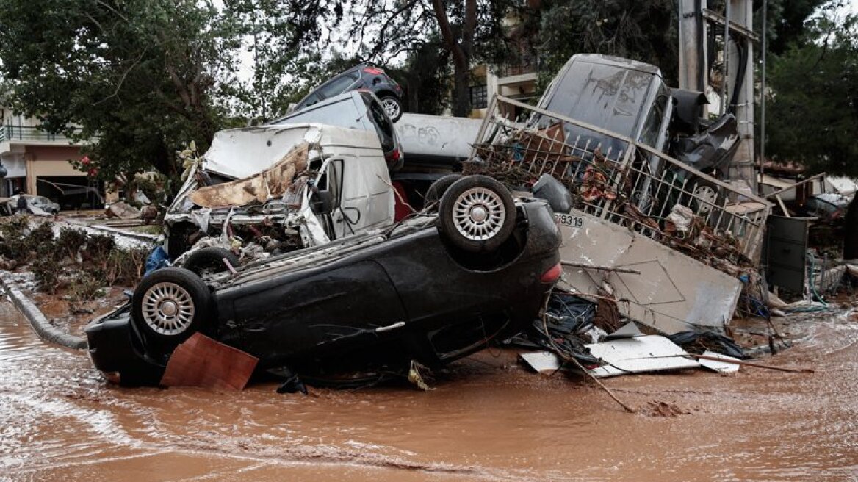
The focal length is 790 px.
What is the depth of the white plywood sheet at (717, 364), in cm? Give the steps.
Edges: (698, 359), (738, 371)
Real size ≈ 35.7 cm
Size in the image = √((738 − 698)² + (371 − 359)²) = 42 px
Distance from the camera = focal length × real size / size in the image = 790 × 35.7 / 42 = 671.5 cm
